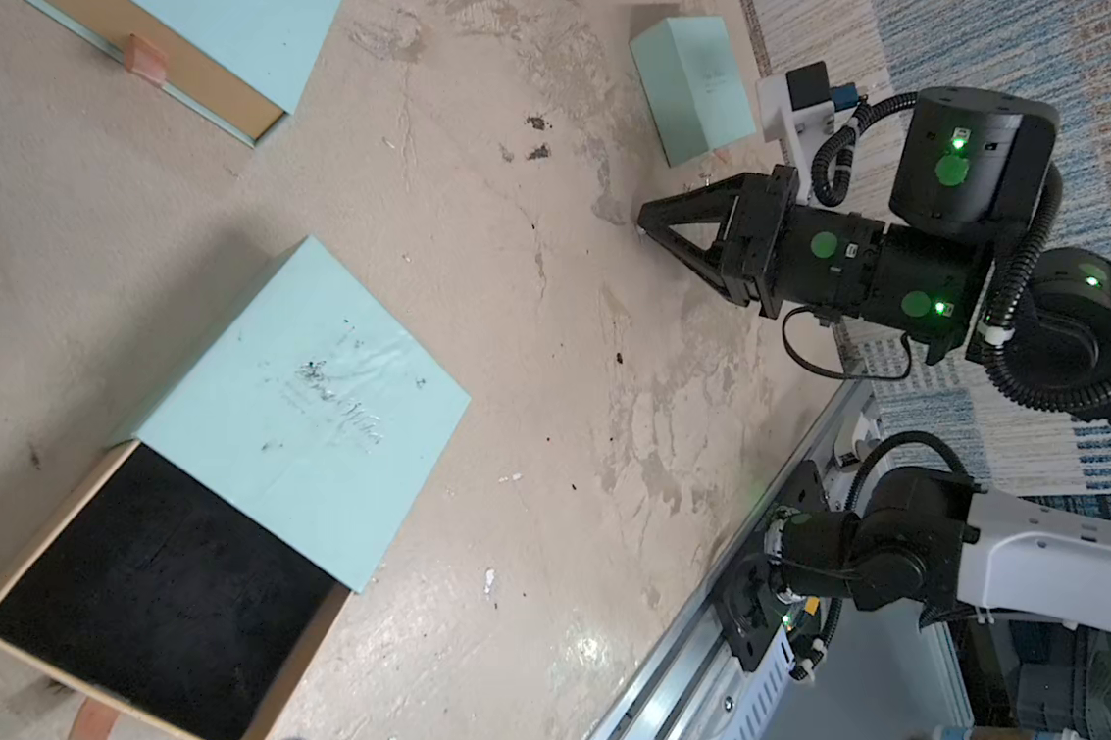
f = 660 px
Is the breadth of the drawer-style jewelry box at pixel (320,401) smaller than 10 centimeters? Yes
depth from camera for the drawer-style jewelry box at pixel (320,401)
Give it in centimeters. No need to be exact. Approximately 23 centimeters
